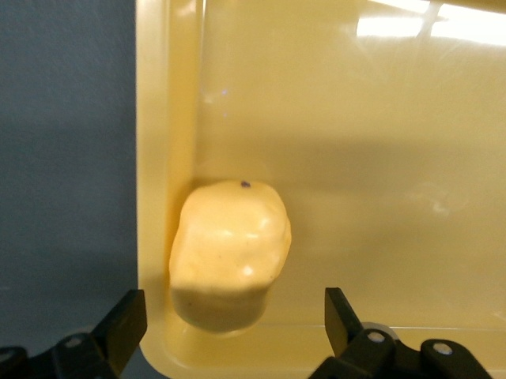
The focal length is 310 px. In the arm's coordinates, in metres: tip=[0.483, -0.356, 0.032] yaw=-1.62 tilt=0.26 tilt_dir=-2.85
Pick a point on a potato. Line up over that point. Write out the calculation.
Potato: at (229, 257)
Going straight down, the gripper lands at: (236, 308)
Error right in the picture ≈ -0.002 m
Error up in the picture ≈ 0.039 m
Picture right, in the arm's axes = (cos(yaw), sin(yaw)) = (cos(-1.62), sin(-1.62)) = (-0.049, -0.999)
Picture up, in the arm's axes = (-sin(yaw), cos(yaw)) = (0.999, -0.049)
Move = error right × picture right + error up × picture up = -0.002 × (-0.049, -0.999) + 0.039 × (0.999, -0.049) = (0.039, 0.000) m
Target = tip + move = (0.483, -0.356) + (0.039, 0.000) = (0.522, -0.356) m
Distance to move = √(0.039² + 0.000²) = 0.039 m
Already lined up (within 0.02 m)? 0.039 ≥ 0.02, so no
